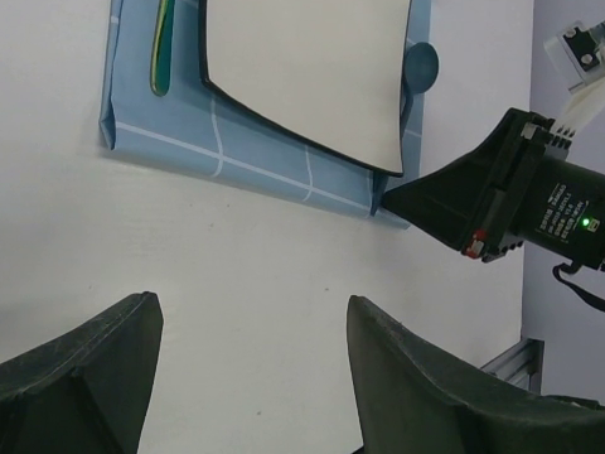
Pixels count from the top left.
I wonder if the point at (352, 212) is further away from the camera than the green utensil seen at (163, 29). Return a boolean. True
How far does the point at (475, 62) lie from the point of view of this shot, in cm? Its depth is about 59.0 centimetres.
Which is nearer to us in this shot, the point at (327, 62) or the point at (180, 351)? The nearer one is the point at (180, 351).
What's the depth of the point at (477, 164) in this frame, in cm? Looks like 34.7 centimetres.
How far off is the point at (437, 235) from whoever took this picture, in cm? 36.7 centimetres, roughly.
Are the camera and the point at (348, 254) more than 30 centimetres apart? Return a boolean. True
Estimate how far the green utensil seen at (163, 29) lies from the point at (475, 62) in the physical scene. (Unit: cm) About 44.5 centimetres, straight-line.
